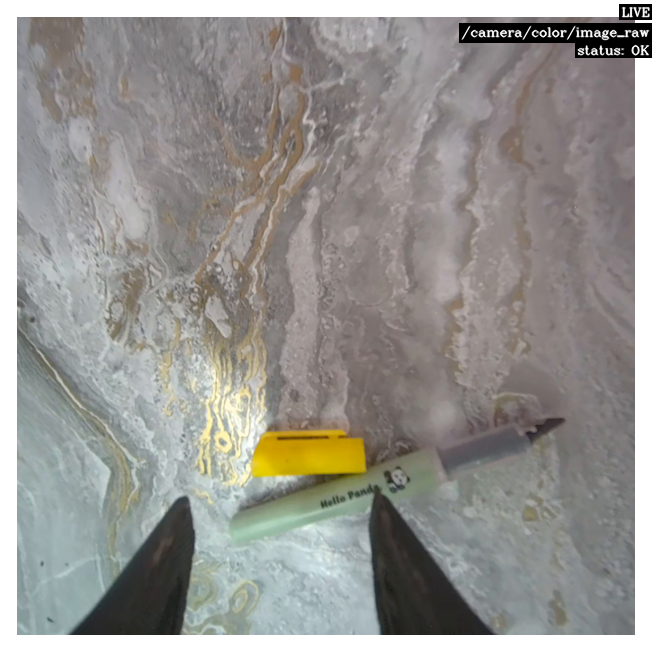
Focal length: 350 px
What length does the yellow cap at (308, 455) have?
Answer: Approximately 1.6 inches
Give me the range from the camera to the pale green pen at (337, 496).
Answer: Approximately 4.9 inches
